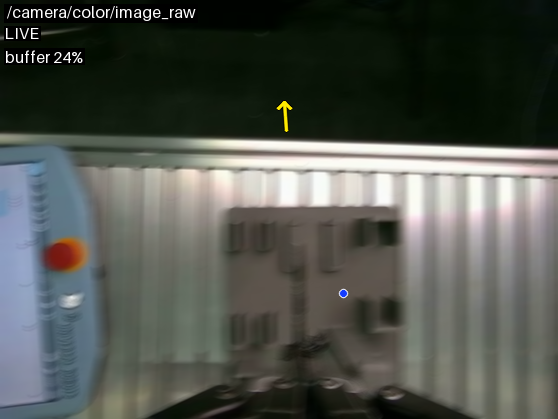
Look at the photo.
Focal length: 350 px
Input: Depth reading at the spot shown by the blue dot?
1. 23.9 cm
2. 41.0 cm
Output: 2
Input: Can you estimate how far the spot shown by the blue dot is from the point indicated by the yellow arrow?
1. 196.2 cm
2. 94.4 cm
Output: 2
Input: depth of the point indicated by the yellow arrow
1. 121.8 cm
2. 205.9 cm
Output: 1
